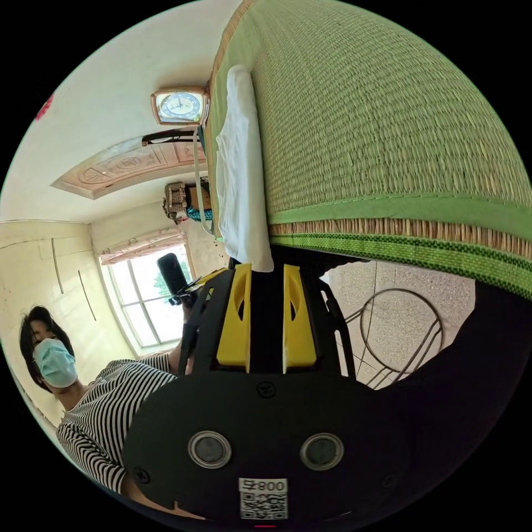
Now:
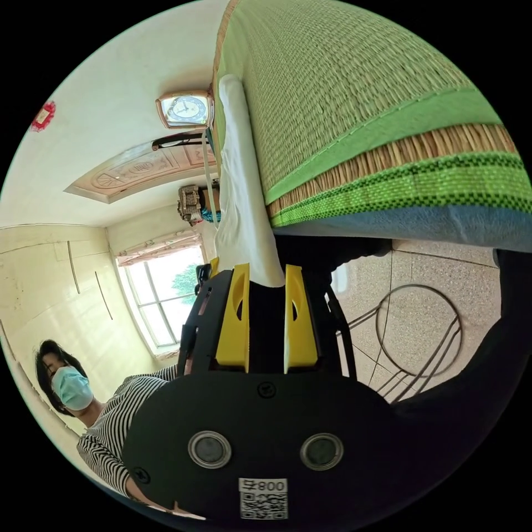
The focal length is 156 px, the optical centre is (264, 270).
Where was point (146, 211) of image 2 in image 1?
[131, 208]
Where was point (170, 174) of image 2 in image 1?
[157, 170]
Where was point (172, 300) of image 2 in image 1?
[155, 300]
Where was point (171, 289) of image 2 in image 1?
[154, 288]
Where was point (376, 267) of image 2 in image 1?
[361, 272]
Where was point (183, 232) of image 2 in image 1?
[168, 230]
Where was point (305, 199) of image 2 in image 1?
[321, 233]
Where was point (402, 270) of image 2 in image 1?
[386, 275]
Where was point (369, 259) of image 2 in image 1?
[355, 265]
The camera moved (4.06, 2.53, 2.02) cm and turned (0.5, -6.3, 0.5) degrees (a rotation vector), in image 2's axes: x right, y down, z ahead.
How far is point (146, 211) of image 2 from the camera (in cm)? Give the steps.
Same point in image 1: (131, 208)
Lens distortion: too large to triangulate
Estimated depth ≈ 298.0 cm
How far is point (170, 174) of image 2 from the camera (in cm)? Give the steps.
Same point in image 1: (157, 170)
Lens distortion: too large to triangulate
Estimated depth ≈ 205.1 cm
